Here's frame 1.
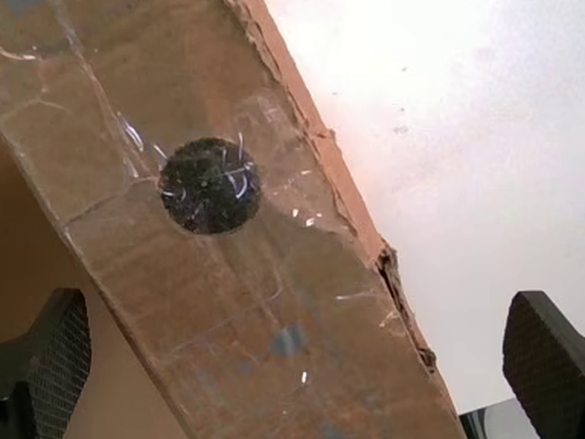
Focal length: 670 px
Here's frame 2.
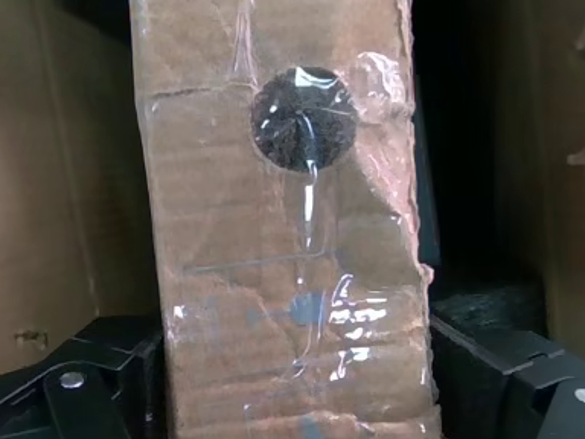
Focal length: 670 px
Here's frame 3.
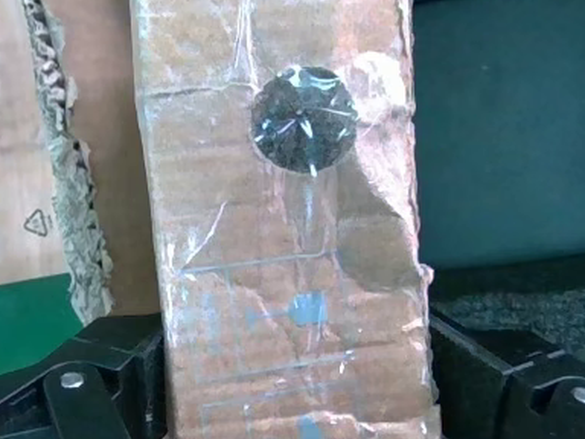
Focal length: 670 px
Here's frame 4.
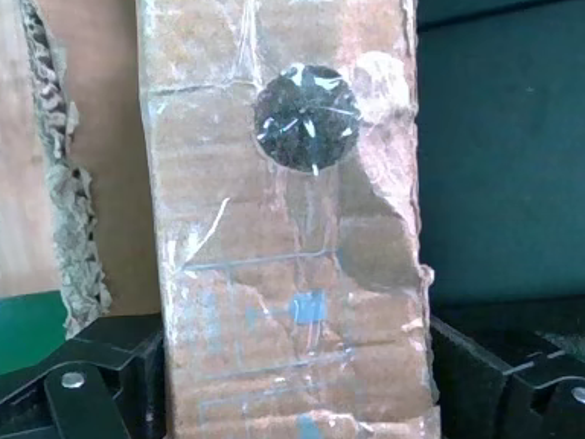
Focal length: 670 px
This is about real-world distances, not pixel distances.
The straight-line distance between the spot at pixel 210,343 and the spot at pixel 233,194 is 2.9 cm.
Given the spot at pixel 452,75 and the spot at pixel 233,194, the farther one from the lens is the spot at pixel 452,75.
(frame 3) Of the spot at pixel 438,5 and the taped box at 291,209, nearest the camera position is the taped box at 291,209.
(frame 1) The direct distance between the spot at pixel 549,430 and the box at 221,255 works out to 7.7 cm.
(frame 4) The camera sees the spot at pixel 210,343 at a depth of 12.7 cm.
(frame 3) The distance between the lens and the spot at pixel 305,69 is 13.0 cm.
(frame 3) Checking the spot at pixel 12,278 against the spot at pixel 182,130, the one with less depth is the spot at pixel 182,130.
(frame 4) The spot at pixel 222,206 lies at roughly 12.8 cm from the camera.
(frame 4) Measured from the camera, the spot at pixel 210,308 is 12.8 cm away.
